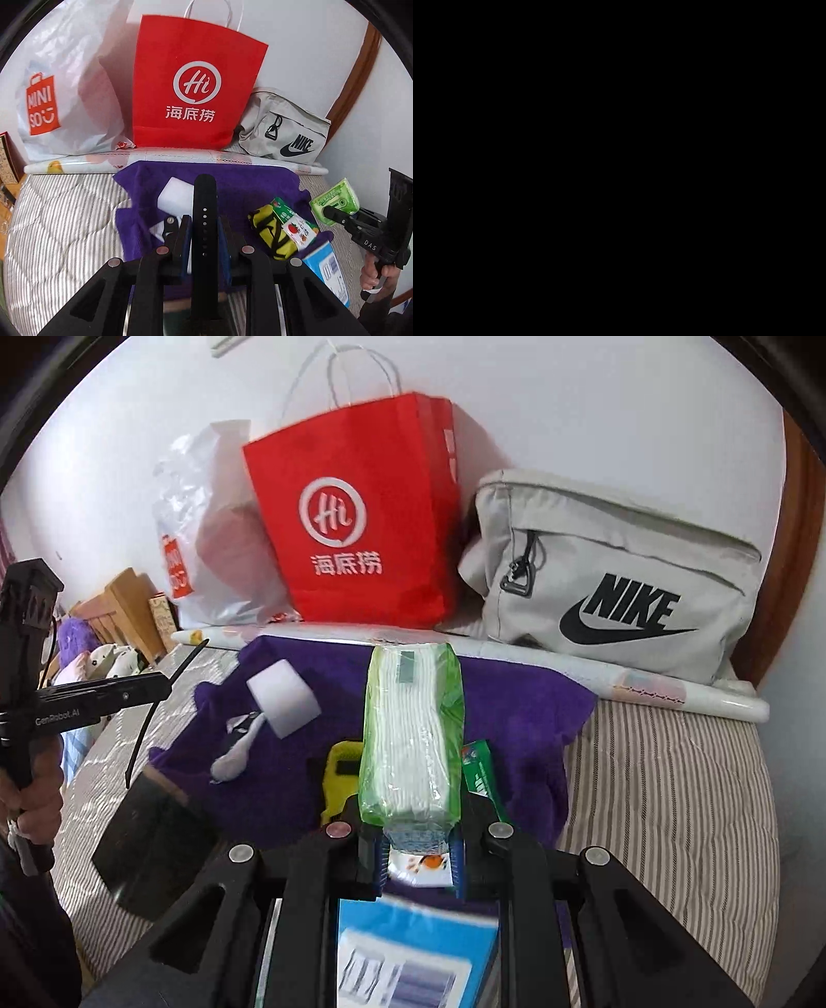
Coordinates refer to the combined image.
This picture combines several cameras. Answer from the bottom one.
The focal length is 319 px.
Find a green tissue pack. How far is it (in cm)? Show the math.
Position in the image: (411, 728)
Edges: (363, 746), (461, 749)
Size in the image = √((461 − 363)² + (749 − 746)²) = 98 px
Real size ≈ 2.6 cm
Distance = focal length × real size / size in the image = 319 × 2.6 / 98 = 8.5 cm
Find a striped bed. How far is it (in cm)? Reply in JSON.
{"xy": [671, 791], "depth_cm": 19.5}
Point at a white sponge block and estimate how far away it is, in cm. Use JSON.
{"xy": [283, 704], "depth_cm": 27.2}
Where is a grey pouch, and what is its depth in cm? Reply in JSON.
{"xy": [609, 584], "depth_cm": 23.3}
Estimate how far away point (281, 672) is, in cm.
30.5
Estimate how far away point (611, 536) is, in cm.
22.1
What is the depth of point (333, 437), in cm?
23.6
